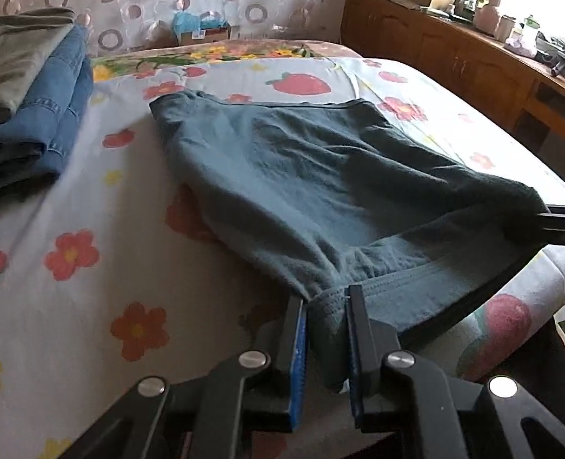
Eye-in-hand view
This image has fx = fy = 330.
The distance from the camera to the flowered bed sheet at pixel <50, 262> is 0.185 m.
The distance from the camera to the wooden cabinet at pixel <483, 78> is 1.171 m.
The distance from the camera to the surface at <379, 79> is 0.444 m.
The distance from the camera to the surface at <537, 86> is 0.931 m.
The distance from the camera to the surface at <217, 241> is 0.211 m.
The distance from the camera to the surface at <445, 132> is 0.347 m.
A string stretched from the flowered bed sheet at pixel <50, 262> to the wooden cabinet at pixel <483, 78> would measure 1.593 m.
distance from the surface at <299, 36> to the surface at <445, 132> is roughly 1.990 m
